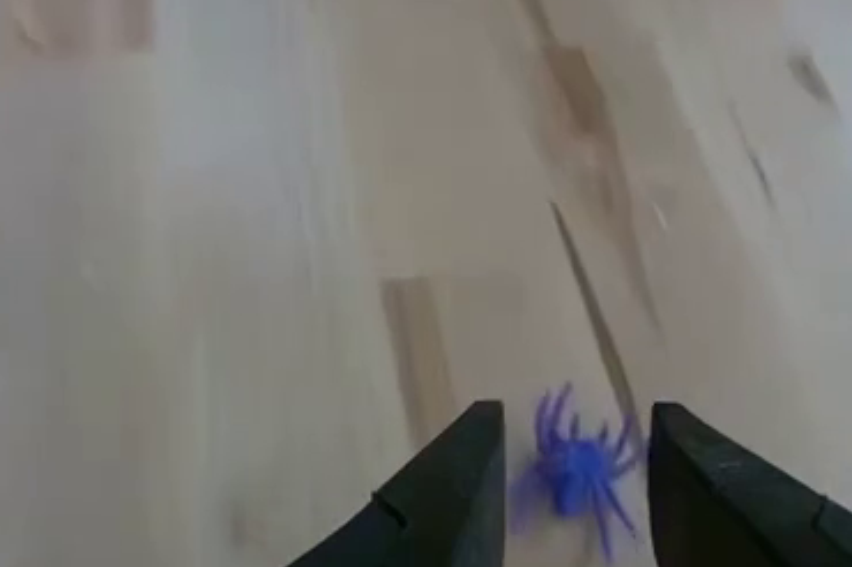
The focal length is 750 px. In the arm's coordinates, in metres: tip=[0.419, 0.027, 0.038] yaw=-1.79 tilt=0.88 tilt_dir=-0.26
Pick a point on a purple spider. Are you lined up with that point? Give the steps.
Purple spider: pixel (579, 469)
Going straight down, the gripper lands at: (563, 521)
Offset right in the picture ≈ 0.003 m
Offset up in the picture ≈ 0.011 m
Picture right, in the arm's axes = (cos(yaw), sin(yaw)) = (cos(-1.79), sin(-1.79)) = (-0.217, -0.976)
Picture up, in the arm's axes = (-sin(yaw), cos(yaw)) = (0.976, -0.217)
Move = offset right × picture right + offset up × picture up = 0.003 × (-0.217, -0.976) + 0.011 × (0.976, -0.217) = (0.010, -0.005) m
Goal = tip + move = (0.419, 0.027) + (0.010, -0.005) = (0.429, 0.022) m
Distance to move = √(0.010² + (-0.005)²) = 0.011 m
Lined up (within 0.02 m)? 0.011 < 0.02, so yes
